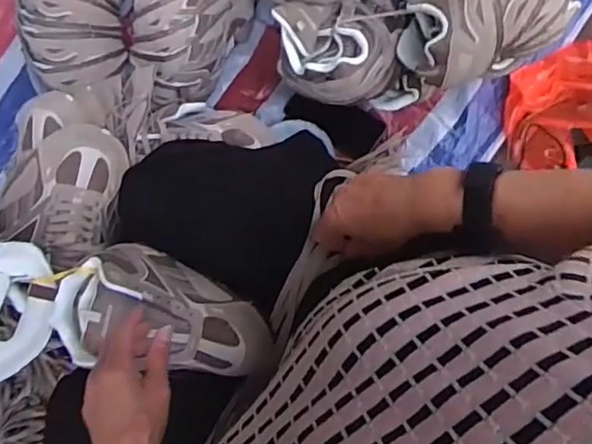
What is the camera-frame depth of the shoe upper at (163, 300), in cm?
61.0
